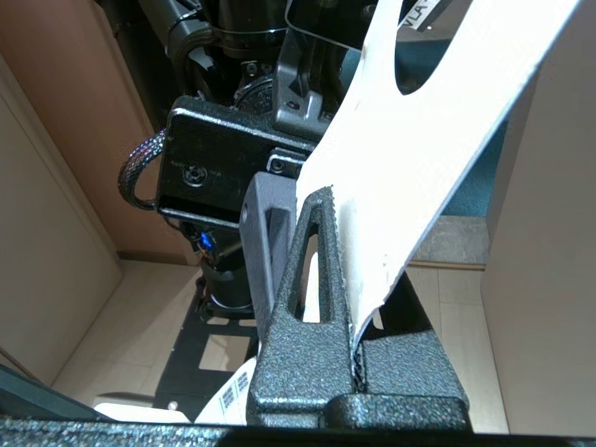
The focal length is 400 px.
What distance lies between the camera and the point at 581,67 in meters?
0.57

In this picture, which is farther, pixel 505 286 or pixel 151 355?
pixel 151 355

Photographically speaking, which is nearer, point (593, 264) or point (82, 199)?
point (593, 264)

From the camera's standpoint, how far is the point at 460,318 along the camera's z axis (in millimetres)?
1097

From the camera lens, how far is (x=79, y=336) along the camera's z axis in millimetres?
1294

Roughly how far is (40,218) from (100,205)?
0.759ft

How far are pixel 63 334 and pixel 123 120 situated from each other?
691 mm

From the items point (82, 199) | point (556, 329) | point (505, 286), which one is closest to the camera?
point (556, 329)

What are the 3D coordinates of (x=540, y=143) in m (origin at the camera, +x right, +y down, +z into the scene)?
(0.440, -0.145, 0.721)

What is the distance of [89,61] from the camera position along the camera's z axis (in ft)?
3.55

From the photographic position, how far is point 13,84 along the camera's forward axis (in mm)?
1123

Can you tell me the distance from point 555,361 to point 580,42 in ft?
1.64

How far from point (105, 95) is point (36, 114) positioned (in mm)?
250

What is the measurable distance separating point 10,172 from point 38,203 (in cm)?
11.6

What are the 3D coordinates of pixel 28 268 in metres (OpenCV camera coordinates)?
(-0.783, 0.131, 1.150)

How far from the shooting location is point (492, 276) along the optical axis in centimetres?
103.0

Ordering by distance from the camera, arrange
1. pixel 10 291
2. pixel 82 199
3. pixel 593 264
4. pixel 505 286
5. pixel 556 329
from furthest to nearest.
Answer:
pixel 82 199, pixel 10 291, pixel 505 286, pixel 556 329, pixel 593 264

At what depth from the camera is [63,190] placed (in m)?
1.28

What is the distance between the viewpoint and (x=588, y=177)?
1.806ft

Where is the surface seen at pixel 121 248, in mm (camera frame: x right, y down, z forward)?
(-683, 99, 1538)

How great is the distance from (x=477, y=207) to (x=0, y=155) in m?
1.49

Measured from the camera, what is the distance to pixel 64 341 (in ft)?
4.07

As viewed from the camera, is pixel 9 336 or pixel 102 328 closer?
pixel 9 336
